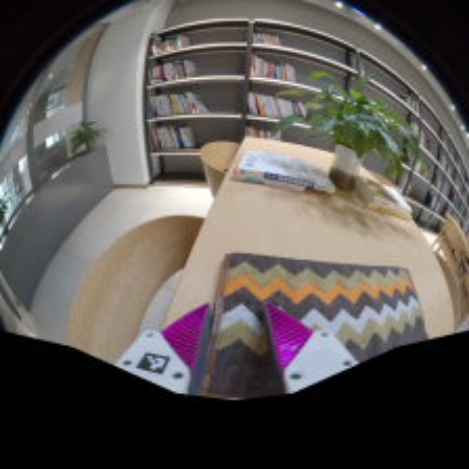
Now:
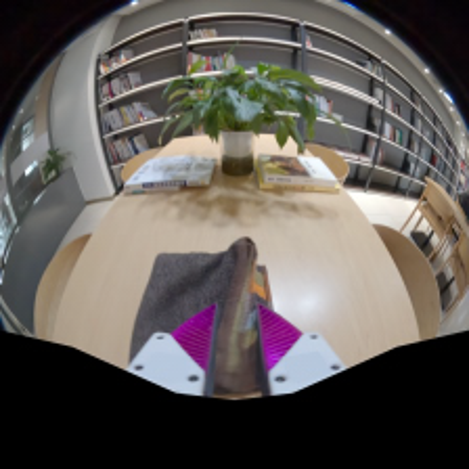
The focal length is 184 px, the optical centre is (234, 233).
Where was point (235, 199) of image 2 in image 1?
[358, 212]
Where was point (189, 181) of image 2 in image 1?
[317, 184]
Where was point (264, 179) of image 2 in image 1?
[374, 199]
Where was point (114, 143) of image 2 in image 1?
[157, 130]
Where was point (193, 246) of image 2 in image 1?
[353, 249]
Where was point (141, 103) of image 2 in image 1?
[193, 94]
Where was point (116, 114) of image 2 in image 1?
[165, 100]
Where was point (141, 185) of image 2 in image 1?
[262, 174]
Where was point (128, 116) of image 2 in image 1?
[178, 105]
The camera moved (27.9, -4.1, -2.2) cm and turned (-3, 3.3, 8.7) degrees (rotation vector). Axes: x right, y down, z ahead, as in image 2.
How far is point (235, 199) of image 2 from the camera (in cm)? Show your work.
In image 1: (358, 212)
Lens distortion: too large to triangulate
Depth by eye ≈ 42.1 cm
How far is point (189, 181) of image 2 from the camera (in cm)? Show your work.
In image 1: (317, 184)
Lens distortion: too large to triangulate
Depth by eye ≈ 44.3 cm
